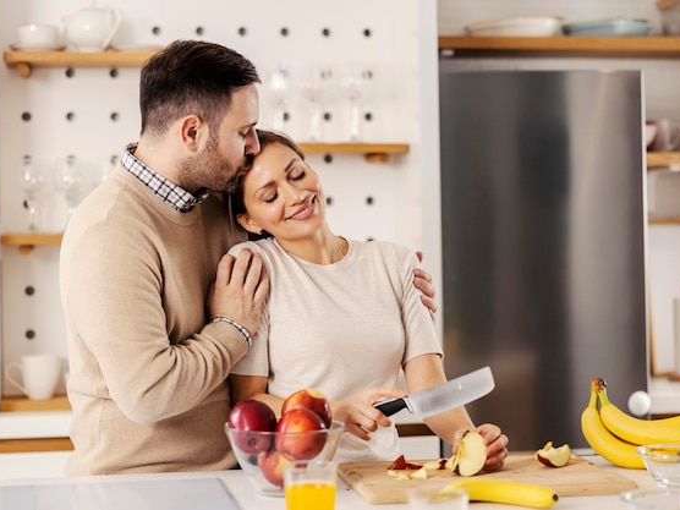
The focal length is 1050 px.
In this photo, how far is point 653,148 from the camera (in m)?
3.86

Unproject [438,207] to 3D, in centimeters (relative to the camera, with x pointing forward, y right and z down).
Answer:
(336, 32, -15)

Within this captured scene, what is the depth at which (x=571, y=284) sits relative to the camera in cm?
338

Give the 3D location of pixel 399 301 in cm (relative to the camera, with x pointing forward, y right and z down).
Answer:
(219, 12, 10)

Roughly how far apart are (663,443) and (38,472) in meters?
2.05

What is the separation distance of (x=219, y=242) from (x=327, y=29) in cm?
172

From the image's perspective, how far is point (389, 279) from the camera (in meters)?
2.18

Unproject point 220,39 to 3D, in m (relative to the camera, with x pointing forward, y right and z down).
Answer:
(3.68, -0.42, -0.76)

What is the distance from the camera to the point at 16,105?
3.58 m

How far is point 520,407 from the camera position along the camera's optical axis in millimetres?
3352

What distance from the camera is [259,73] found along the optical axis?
3663 mm

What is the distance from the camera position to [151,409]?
1.84 metres

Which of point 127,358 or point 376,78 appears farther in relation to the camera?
point 376,78

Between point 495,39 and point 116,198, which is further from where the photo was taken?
point 495,39

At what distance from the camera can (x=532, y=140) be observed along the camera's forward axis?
3.36 meters

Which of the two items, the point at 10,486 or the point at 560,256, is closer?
the point at 10,486

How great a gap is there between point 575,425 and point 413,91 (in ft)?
3.98

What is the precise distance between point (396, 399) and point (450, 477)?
6.1 inches

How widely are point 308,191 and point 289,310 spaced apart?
241 millimetres

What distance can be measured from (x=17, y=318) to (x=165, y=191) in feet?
5.77

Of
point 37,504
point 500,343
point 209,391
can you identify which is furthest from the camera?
point 500,343

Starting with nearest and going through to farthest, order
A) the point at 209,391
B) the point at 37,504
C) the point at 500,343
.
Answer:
1. the point at 37,504
2. the point at 209,391
3. the point at 500,343

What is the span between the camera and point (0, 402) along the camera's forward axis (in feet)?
10.8
